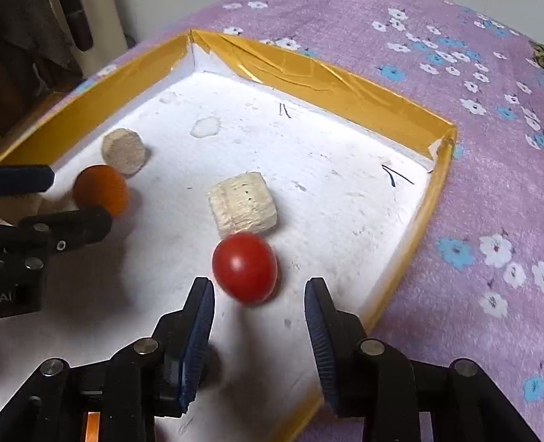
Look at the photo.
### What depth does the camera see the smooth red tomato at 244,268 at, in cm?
13.2 cm.

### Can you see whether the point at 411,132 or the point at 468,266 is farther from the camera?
The point at 411,132.

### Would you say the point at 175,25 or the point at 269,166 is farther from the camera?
The point at 175,25.

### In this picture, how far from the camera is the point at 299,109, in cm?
22.1 cm.

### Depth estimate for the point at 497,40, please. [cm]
33.1 cm.

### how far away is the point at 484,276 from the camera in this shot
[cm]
15.0 cm.

